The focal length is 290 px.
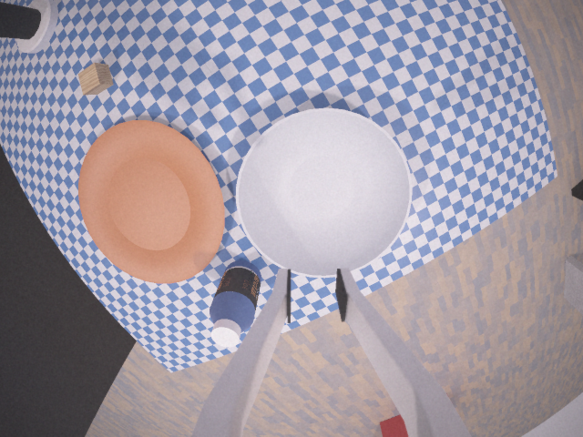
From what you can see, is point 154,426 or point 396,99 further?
point 154,426

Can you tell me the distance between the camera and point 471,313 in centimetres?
117.9

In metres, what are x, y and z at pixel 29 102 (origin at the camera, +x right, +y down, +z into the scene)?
(-0.413, -0.182, 0.288)

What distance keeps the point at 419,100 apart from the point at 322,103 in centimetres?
11.7

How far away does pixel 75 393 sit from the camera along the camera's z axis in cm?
45.3

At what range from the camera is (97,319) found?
2.110 feet

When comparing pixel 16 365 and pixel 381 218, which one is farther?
pixel 16 365

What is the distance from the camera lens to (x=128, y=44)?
27.0cm

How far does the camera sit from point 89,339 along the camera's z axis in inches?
23.05

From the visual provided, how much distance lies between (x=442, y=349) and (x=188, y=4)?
1.67 metres

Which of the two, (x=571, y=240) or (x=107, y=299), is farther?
(x=571, y=240)

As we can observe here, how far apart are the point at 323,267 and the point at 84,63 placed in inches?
16.51

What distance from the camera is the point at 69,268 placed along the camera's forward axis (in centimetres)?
63.5

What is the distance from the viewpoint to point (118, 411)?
65.16 inches

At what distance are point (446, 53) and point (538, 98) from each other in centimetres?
17.1

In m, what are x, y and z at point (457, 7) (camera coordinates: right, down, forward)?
(0.205, -0.263, 0.244)

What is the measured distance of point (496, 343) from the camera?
1278mm

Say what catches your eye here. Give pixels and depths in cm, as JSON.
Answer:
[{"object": "plate", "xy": [151, 202], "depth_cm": 34.2}, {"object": "bowl", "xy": [323, 192], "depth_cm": 33.4}, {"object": "bottle", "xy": [235, 302], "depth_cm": 29.5}, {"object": "block", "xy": [95, 78], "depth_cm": 25.8}]
